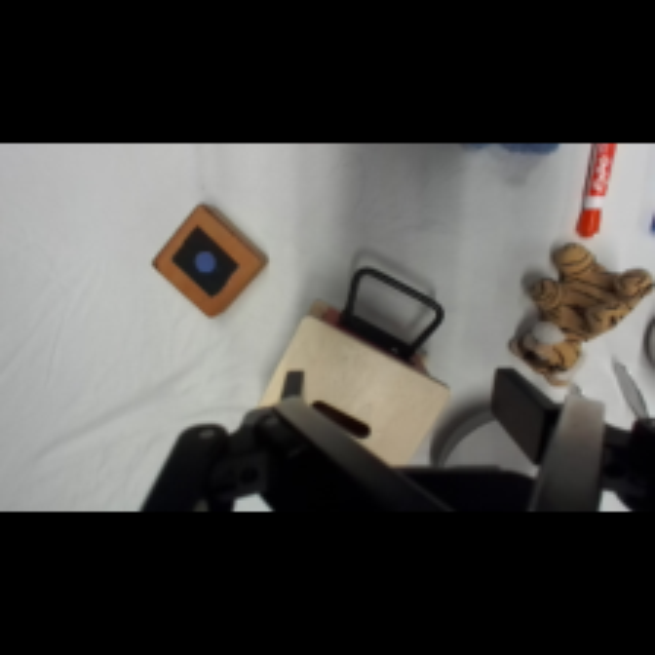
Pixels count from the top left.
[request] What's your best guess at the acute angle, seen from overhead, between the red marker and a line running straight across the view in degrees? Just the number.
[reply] 88
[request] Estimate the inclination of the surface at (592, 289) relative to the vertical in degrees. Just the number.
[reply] 43
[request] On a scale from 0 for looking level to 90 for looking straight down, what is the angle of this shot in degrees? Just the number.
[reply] 77
